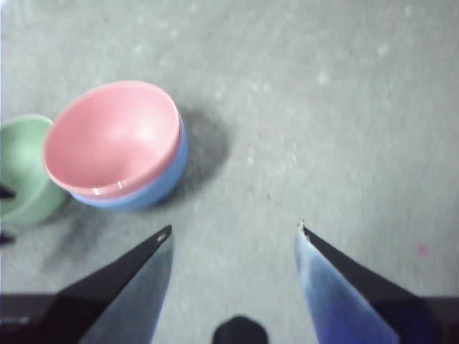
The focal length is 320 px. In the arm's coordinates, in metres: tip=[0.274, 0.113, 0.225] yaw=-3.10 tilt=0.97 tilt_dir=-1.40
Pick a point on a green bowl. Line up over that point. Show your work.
Green bowl: at (39, 197)
Where the gripper would land: (273, 320)
Gap right in the image ≈ -0.252 m
Gap up in the image ≈ 0.124 m
Image right, in the arm's axes = (cos(yaw), sin(yaw)) = (cos(-3.10), sin(-3.10)) = (-0.999, -0.042)
Image up, in the arm's axes = (-sin(yaw), cos(yaw)) = (0.042, -0.999)
Move = gap right × image right + gap up × image up = -0.252 × (-0.999, -0.042) + 0.124 × (0.042, -0.999) = (0.257, -0.113) m
Target = tip + move = (0.274, 0.113) + (0.257, -0.113) = (0.531, 0.000) m
Length of the move = √(0.257² + (-0.113)²) = 0.281 m
Lined up before the move (within 0.02 m)? 0.281 ≥ 0.02, so no
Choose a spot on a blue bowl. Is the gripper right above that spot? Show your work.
Blue bowl: at (152, 193)
Where the gripper would land: (273, 320)
Gap right in the image ≈ -0.110 m
Gap up in the image ≈ 0.108 m
Image right, in the arm's axes = (cos(yaw), sin(yaw)) = (cos(-3.10), sin(-3.10)) = (-0.999, -0.042)
Image up, in the arm's axes = (-sin(yaw), cos(yaw)) = (0.042, -0.999)
Move = gap right × image right + gap up × image up = -0.110 × (-0.999, -0.042) + 0.108 × (0.042, -0.999) = (0.114, -0.103) m
Target = tip + move = (0.274, 0.113) + (0.114, -0.103) = (0.388, 0.010) m
Length of the move = √(0.114² + (-0.103)²) = 0.154 m
Lined up (within 0.02 m)? 0.154 ≥ 0.02, so no
